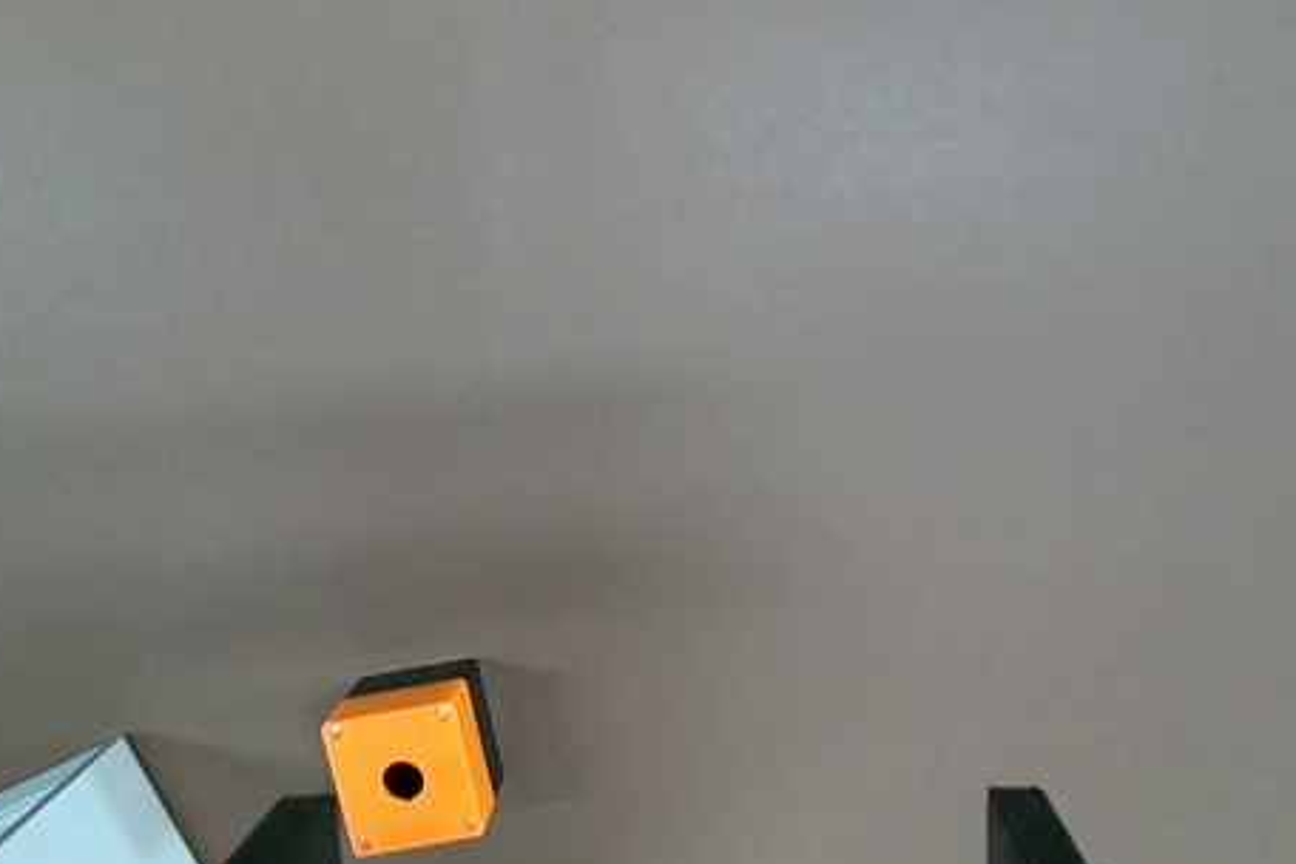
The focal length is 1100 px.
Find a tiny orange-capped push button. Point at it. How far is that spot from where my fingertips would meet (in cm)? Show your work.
Where the fingertips would meet: pixel (665, 808), depth ≈ 16.4 cm
Tiny orange-capped push button: pixel (410, 743), depth ≈ 58.2 cm
Ahead = object depth − fingertip depth = 58.2 − 16.4 = 41.8 cm
Right of the fingertips ≈ -16.3 cm
Down from the fingertips ≈ 11.8 cm
Total distance = √(ahead² + right² + down²) = √(41.8² + (-16.3)² + 11.8²) = 46.4 cm
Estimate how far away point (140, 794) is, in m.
0.627
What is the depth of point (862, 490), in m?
0.623
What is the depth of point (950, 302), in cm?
60.7
